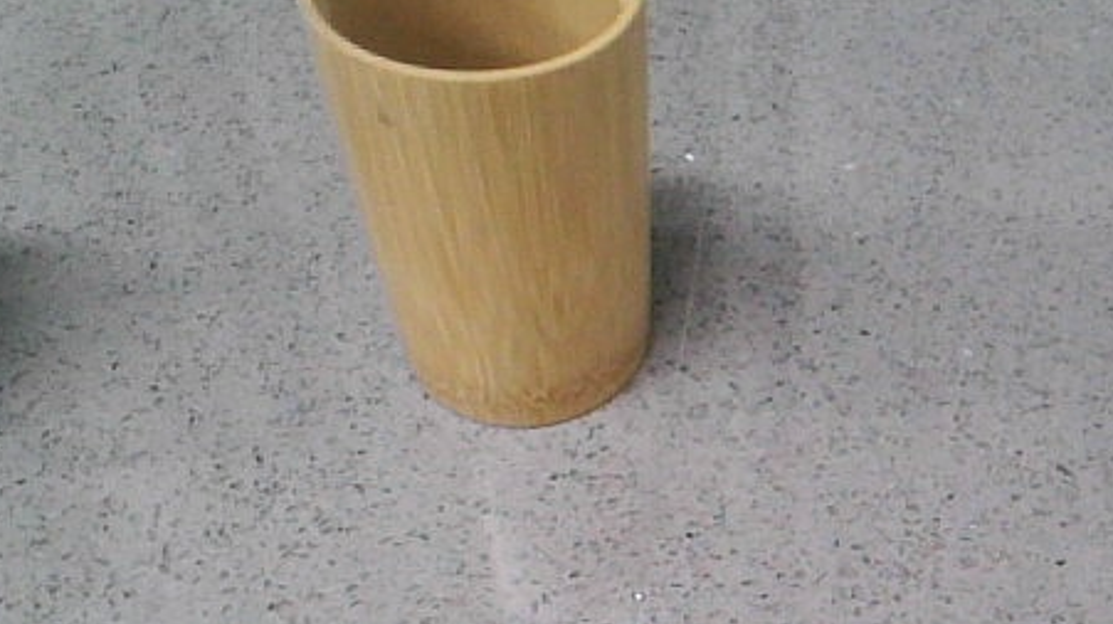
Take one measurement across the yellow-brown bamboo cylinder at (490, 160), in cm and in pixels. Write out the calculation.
Real size ≈ 7.6 cm
Opposite edges: (352, 163), (648, 158)
Size in the image = √((648 − 352)² + (163 − 158)²) = 296 px
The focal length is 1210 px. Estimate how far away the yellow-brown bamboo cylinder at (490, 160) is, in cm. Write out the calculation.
Depth = focal length × real size / size in the image = 1210 × 7.6 / 296 = 31.1 cm
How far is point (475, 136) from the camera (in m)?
0.272
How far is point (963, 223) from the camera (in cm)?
43.4
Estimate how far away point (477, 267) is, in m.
0.306
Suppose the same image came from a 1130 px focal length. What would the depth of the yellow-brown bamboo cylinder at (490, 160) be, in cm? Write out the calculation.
Depth = focal length × real size / size in the image = 1130 × 7.6 / 296 = 29.0 cm
